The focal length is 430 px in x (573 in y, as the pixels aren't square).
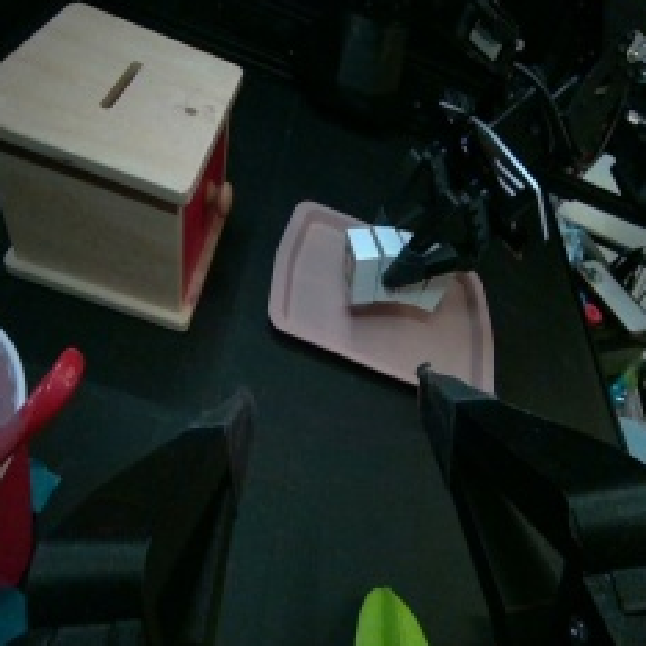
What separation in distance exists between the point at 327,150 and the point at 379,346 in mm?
253

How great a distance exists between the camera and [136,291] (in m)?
0.354

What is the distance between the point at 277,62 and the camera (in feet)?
2.195

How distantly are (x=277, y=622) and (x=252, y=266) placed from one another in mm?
247

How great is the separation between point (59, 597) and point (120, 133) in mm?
288

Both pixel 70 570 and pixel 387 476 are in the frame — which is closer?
pixel 70 570

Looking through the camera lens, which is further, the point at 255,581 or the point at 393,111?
the point at 393,111

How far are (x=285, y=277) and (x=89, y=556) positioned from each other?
1.170 feet

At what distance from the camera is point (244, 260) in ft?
1.417

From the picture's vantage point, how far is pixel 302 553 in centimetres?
29.7

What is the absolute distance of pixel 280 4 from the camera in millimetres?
723

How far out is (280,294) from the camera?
16.07 inches

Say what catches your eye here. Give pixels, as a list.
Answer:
- sushi roll [365, 274]

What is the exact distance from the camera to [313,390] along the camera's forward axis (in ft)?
1.211

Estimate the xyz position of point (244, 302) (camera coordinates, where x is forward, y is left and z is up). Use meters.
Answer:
(0.403, 0.073, 0.014)

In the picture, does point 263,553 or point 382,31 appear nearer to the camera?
point 263,553

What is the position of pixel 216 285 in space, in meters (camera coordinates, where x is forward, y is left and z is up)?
(0.406, 0.099, 0.026)

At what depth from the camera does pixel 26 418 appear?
5.37 inches
